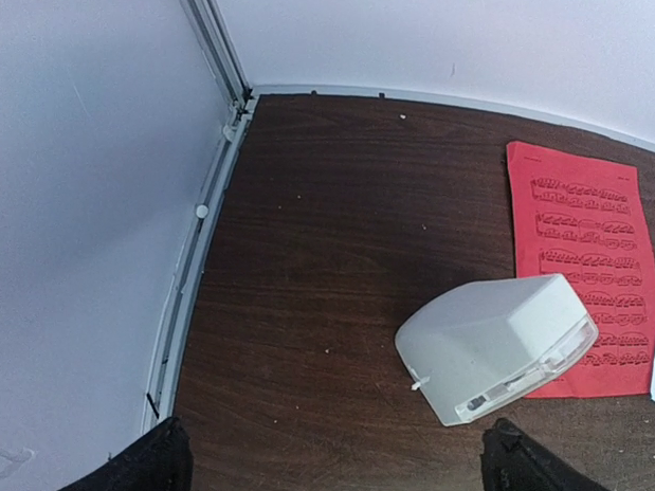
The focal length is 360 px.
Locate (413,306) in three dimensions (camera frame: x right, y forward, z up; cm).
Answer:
(8.4, 34.0, -6.0)

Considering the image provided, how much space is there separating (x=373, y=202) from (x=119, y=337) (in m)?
0.32

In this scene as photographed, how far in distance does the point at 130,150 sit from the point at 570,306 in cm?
38.9

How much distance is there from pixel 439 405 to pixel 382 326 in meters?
0.10

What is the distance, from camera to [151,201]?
376 millimetres

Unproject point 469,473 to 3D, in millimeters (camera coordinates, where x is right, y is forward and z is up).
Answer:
(133, 269, -214)

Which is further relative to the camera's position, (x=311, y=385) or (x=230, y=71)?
(x=230, y=71)

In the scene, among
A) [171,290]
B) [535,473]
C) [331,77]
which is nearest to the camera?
[535,473]

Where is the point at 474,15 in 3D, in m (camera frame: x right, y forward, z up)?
(0.168, 0.329, 0.268)

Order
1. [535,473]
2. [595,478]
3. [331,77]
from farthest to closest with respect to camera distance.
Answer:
[331,77] > [595,478] > [535,473]

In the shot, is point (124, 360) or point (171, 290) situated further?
point (171, 290)

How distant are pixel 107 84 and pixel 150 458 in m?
0.33

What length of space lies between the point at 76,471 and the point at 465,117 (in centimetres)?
60.8

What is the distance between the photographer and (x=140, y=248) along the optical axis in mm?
364

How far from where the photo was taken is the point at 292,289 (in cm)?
36.1

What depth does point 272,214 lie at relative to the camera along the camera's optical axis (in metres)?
0.40

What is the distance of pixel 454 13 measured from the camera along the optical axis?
335mm

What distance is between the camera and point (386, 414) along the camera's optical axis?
0.992 ft

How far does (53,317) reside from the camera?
240mm

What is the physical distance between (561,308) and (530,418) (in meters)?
0.22

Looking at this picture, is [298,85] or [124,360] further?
[298,85]

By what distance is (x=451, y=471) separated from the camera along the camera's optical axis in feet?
0.89

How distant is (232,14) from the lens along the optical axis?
386 millimetres
